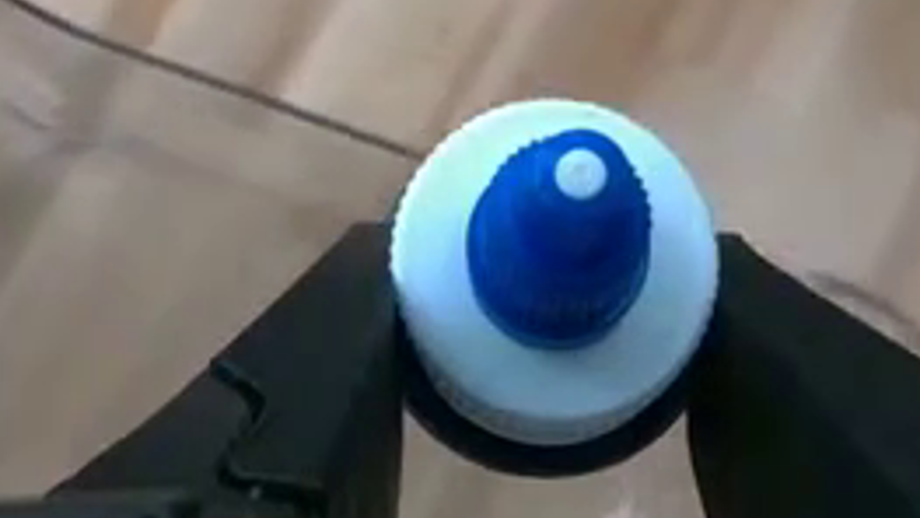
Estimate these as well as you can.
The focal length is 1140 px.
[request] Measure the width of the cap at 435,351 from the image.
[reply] 2.6 cm or so.
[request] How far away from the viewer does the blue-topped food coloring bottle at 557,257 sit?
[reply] It's 8.0 cm away.
